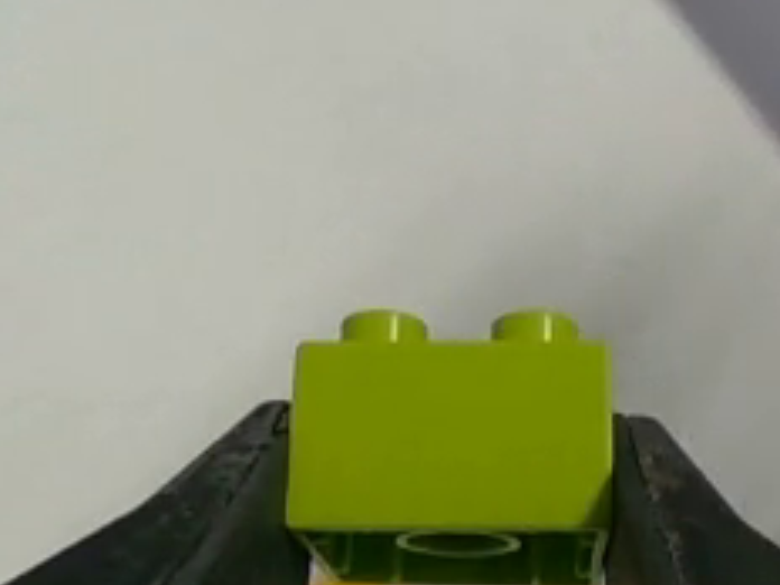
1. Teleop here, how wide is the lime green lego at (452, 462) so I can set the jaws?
3.2 cm
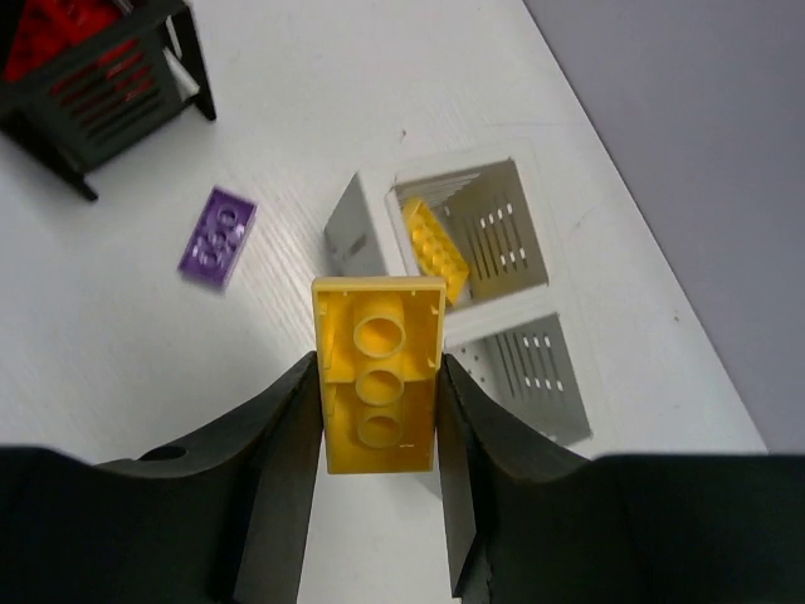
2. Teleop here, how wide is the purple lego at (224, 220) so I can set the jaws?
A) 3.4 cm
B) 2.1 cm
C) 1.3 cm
A)
